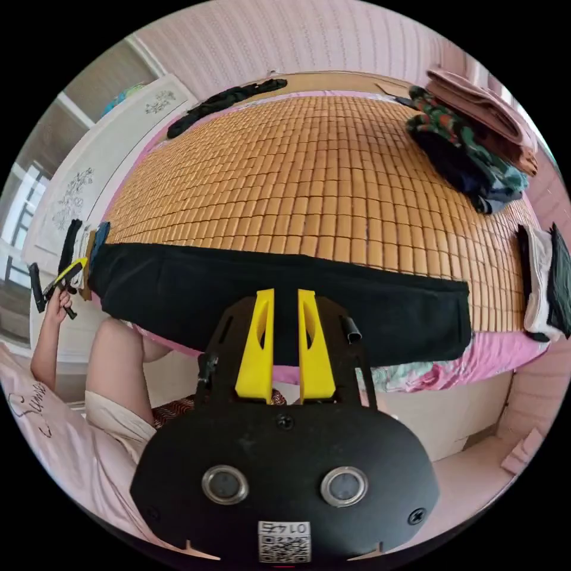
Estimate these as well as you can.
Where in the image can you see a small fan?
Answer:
I can't find the small fan in this picture.
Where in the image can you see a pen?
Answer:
I can't see the pen here.
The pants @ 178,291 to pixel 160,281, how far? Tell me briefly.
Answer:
Straight-line distance, the pants @ 178,291 to pixel 160,281: 3 inches.
